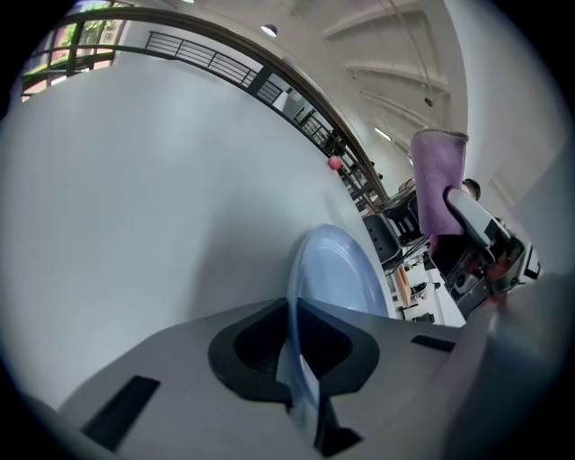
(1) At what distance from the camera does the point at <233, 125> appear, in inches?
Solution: 8.9 inches
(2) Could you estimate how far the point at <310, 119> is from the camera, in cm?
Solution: 445.6 centimetres
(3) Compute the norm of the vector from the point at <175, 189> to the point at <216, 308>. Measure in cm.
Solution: 10.6 centimetres
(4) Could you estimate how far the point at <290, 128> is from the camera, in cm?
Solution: 56.1 centimetres
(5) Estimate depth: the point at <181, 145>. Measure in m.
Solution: 0.120 metres
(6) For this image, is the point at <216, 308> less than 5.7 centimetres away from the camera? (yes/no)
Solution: no
